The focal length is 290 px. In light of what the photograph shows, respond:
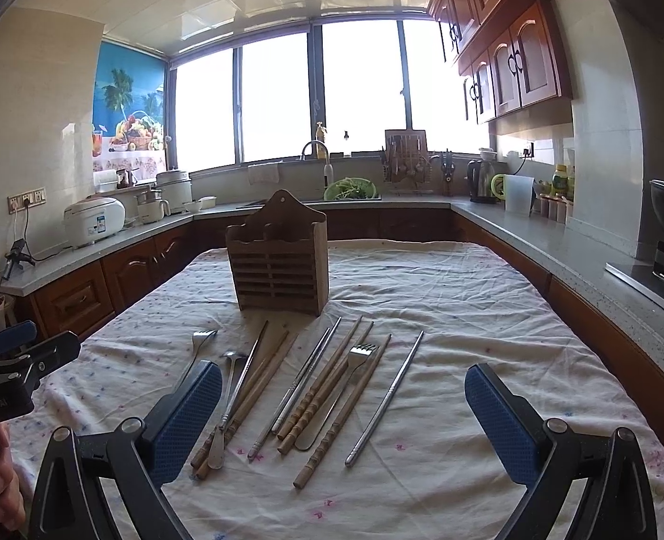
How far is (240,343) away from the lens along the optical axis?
0.369 m

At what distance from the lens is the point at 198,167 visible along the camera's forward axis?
2206 mm

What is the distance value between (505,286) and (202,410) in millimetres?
519

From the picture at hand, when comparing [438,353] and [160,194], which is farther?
[160,194]

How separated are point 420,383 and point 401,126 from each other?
79.46 inches

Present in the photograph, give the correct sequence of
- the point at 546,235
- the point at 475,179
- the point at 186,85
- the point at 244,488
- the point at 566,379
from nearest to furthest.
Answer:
the point at 244,488 < the point at 566,379 < the point at 546,235 < the point at 475,179 < the point at 186,85

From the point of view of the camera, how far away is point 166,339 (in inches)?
14.61

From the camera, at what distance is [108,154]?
4.729 feet

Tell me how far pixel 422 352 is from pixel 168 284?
1.868 ft

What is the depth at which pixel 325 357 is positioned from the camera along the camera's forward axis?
33.1 cm

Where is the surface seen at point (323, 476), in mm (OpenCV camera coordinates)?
(-8, 154, 179)

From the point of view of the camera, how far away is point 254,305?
1.504 ft

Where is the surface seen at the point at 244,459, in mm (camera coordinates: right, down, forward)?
(-73, 153, 194)

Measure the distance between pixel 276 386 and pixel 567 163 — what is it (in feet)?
4.701

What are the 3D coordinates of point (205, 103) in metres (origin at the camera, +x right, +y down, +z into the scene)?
(-1.082, -1.415, 2.019)

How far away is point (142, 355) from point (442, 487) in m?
0.387

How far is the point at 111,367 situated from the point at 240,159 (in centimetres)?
213.5

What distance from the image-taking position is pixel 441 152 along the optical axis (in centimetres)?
157.7

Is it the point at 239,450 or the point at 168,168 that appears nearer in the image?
the point at 239,450

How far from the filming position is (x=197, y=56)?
1831 mm

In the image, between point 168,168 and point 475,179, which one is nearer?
point 475,179

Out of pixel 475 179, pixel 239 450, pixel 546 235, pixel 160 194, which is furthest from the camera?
pixel 160 194

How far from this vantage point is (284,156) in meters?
2.096
